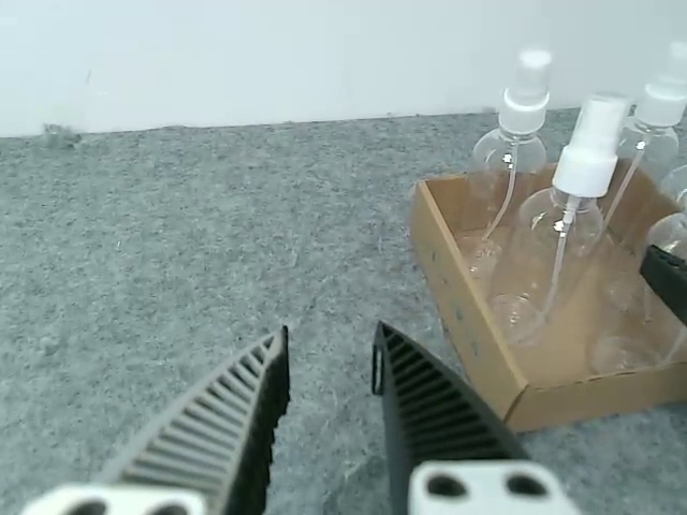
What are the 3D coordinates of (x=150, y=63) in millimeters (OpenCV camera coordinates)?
(-162, -168, 410)

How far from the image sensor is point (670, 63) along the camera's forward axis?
0.757ft

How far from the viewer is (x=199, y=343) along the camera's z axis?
0.926 feet

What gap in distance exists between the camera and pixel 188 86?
426mm

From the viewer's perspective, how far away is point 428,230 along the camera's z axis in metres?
0.296

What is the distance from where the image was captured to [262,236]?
337 mm

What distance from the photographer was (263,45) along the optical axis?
402mm

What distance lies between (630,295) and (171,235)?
301mm

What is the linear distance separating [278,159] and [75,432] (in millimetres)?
240

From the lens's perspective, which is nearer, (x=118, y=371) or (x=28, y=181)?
(x=118, y=371)

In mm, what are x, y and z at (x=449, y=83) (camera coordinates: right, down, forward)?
(96, -161, 437)

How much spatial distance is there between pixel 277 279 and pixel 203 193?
0.105 m

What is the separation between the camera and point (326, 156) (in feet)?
1.304

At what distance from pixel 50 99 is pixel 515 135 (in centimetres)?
41.1

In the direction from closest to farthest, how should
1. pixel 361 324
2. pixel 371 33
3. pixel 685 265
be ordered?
pixel 685 265
pixel 361 324
pixel 371 33

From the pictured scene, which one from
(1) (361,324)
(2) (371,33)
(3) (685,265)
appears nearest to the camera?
(3) (685,265)

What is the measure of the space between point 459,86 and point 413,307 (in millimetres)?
243

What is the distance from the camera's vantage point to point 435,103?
45.2 centimetres

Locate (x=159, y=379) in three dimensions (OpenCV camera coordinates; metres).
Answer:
(-0.101, 0.065, 0.269)

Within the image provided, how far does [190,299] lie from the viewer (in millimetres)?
303

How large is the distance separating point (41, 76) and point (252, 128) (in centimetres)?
19.3

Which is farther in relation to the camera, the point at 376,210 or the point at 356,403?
the point at 376,210

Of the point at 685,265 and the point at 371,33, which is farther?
the point at 371,33
